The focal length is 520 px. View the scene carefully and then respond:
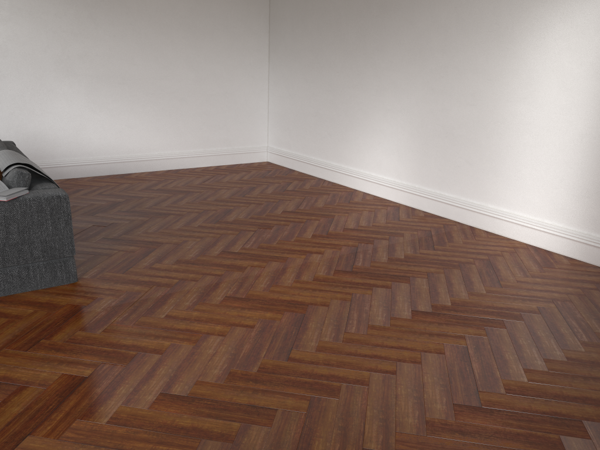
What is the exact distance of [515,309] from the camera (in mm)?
3491

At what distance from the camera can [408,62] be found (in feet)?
18.7

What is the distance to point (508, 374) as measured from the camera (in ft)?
8.98

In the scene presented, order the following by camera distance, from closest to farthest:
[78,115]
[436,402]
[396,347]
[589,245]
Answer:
[436,402] → [396,347] → [589,245] → [78,115]

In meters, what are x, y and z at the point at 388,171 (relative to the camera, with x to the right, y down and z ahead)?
(1.05, -0.77, 6.21)

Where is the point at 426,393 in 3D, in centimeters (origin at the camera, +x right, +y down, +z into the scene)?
(62, 77, 255)

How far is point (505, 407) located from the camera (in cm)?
246

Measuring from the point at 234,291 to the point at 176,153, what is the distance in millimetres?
4421

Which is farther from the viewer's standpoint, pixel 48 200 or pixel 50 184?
pixel 50 184

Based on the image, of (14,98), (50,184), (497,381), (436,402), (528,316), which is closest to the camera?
(436,402)

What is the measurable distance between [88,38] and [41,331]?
4.73 meters

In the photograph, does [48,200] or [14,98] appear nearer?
[48,200]

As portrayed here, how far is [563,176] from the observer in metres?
4.47

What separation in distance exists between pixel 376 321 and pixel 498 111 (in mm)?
2743

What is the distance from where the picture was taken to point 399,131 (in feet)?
19.6

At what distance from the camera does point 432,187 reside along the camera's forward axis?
5684 mm

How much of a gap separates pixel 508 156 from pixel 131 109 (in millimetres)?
4828

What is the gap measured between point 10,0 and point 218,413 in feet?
18.9

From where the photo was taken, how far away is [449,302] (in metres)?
3.56

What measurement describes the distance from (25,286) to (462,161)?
410 centimetres

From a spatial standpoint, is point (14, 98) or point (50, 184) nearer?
point (50, 184)

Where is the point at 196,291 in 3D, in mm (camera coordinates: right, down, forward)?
(-713, 381, 3584)

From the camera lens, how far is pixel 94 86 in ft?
21.8
